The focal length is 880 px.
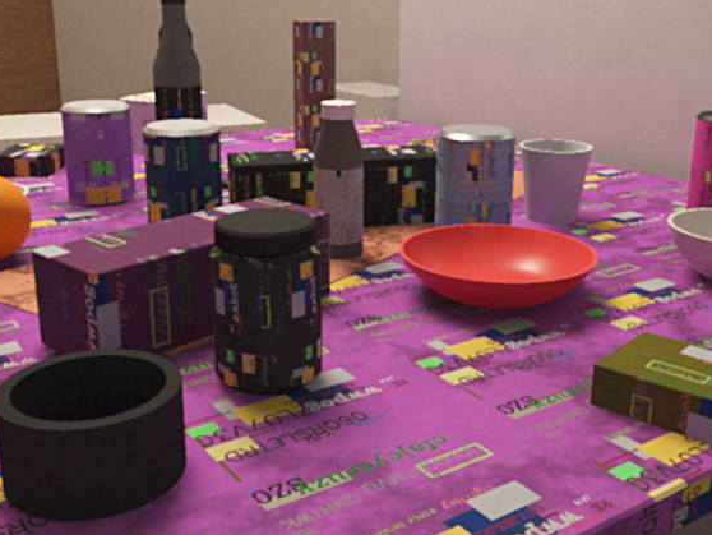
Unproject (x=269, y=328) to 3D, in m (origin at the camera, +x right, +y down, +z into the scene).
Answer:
(-0.051, 0.036, 0.527)

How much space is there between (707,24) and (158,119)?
0.700 m

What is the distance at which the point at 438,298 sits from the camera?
711 millimetres

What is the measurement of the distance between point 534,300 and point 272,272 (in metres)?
0.232

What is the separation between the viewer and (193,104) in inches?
43.66

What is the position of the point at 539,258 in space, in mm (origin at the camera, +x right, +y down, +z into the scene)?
(158, -8, 758)

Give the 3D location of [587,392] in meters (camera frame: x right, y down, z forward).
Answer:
(0.145, 0.078, 0.551)

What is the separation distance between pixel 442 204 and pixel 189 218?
0.869 ft

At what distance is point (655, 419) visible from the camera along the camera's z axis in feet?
1.666

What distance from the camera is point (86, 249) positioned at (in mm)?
599

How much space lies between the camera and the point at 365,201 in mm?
895

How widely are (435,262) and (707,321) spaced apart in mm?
222

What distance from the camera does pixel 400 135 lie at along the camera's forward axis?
1.436m

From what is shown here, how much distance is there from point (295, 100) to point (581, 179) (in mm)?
494

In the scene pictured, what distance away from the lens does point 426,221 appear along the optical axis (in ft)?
3.016

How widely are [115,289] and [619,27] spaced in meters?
0.887

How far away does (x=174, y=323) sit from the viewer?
60.5 cm

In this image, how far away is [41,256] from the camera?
23.24 inches
